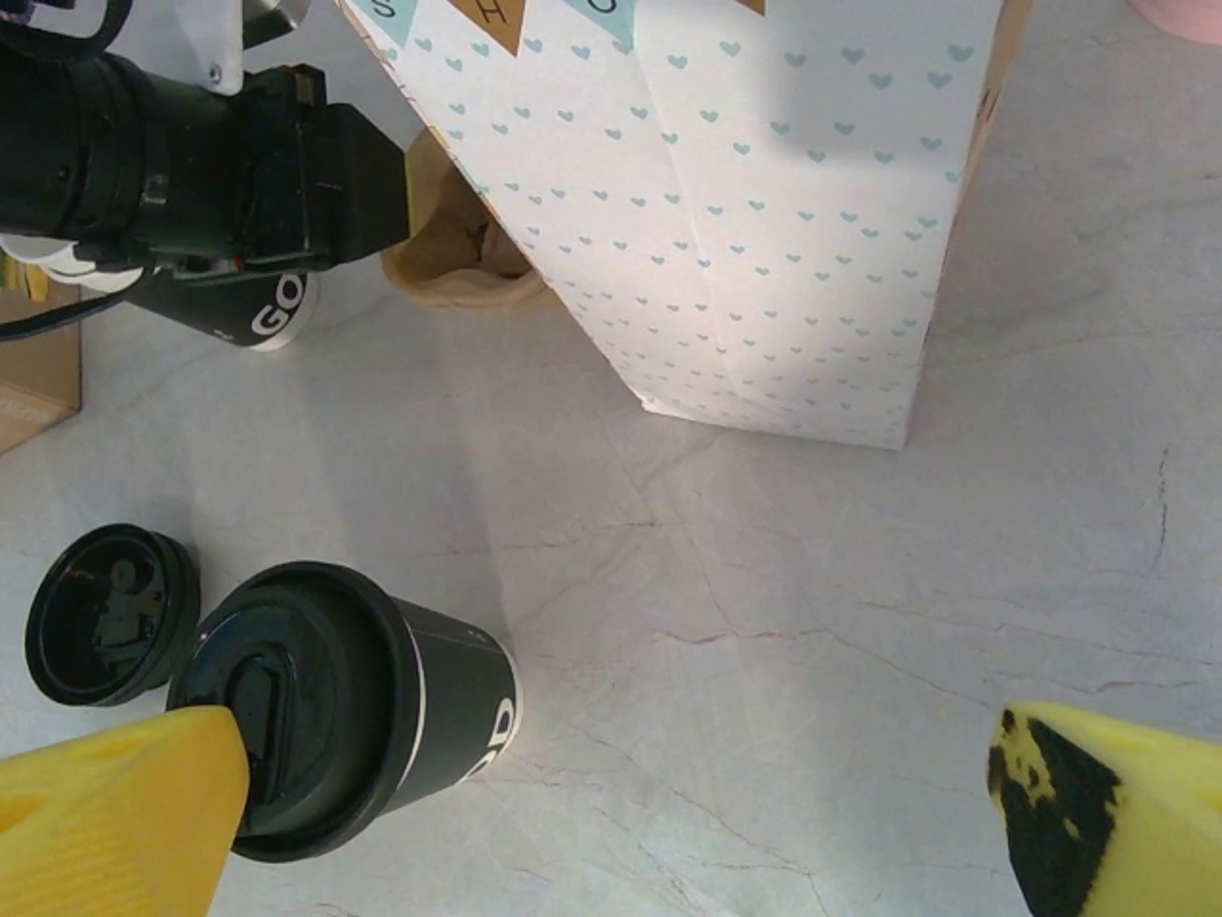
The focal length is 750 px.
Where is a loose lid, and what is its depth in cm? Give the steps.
Pixel: (113, 612)
Opposite edges: (87, 705), (140, 528)
Apparent size = √((140 - 87)² + (705 - 528)²) = 185 px
Physical size ≈ 8.8 cm
Distance = focal length · physical size / apparent size = 750 · 8.8 / 185 = 35.7 cm
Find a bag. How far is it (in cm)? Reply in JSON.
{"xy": [764, 213], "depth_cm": 16.3}
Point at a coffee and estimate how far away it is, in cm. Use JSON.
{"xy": [335, 709], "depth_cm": 21.2}
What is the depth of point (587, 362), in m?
0.356
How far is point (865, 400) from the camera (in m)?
0.244
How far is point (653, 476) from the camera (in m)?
0.329
